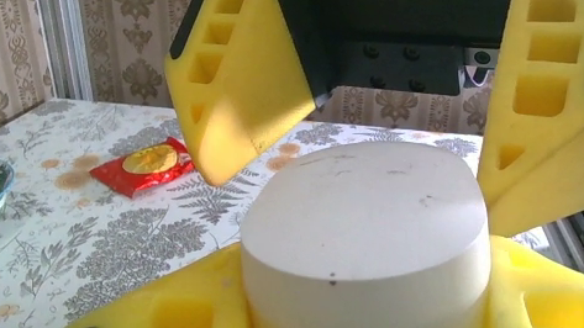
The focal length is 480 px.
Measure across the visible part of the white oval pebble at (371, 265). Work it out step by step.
Actual span: about 3.6 cm
Edge pixels: (242, 265), (490, 265)
Span in the image = 490 - 242 = 248 px
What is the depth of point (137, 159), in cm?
56.4
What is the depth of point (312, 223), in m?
0.071
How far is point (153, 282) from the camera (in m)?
0.073
